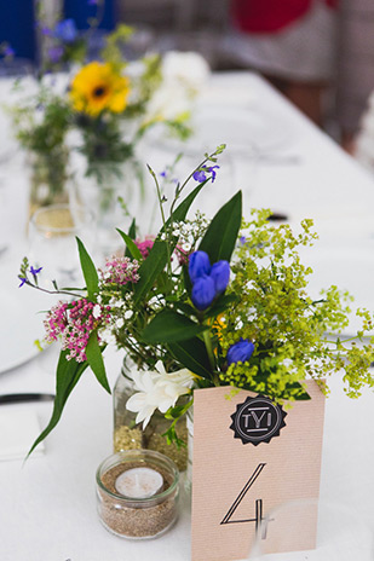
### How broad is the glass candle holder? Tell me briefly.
It measures about 2.8 in.

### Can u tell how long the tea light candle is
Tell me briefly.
About 1.5 in.

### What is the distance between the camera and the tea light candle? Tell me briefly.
Maybe 36.2 in.

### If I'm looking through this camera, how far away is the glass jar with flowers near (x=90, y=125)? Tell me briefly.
Approximately 59.1 in.

